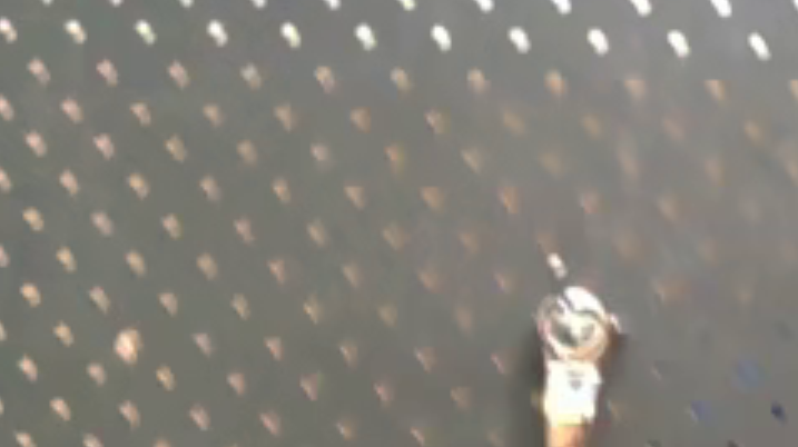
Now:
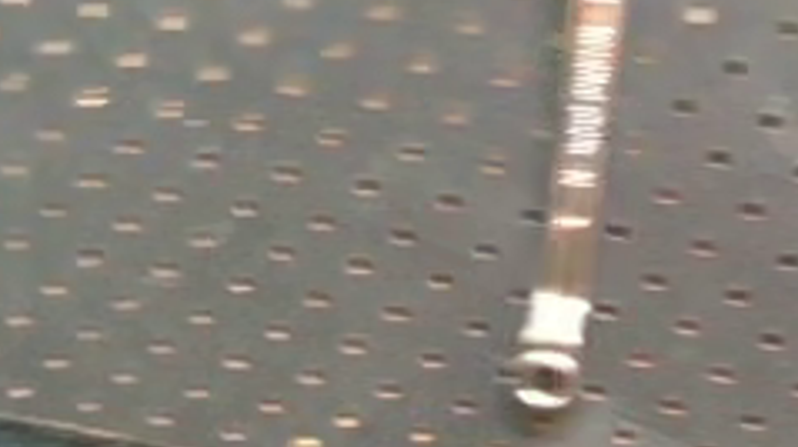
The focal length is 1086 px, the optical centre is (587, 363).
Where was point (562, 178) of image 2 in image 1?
out of view
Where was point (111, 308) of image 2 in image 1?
out of view
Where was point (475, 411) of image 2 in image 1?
out of view
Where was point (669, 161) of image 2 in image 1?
out of view
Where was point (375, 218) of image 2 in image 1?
out of view
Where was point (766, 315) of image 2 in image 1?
out of view
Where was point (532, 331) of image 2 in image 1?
out of view
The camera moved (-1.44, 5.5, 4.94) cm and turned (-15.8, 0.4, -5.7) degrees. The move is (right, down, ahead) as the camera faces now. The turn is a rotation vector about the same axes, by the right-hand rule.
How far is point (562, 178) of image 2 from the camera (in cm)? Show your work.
Same point in image 1: out of view, so can't triangulate
Estimated depth: about 31.8 cm
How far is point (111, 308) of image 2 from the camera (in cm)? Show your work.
Same point in image 1: out of view, so can't triangulate
Estimated depth: about 35.9 cm
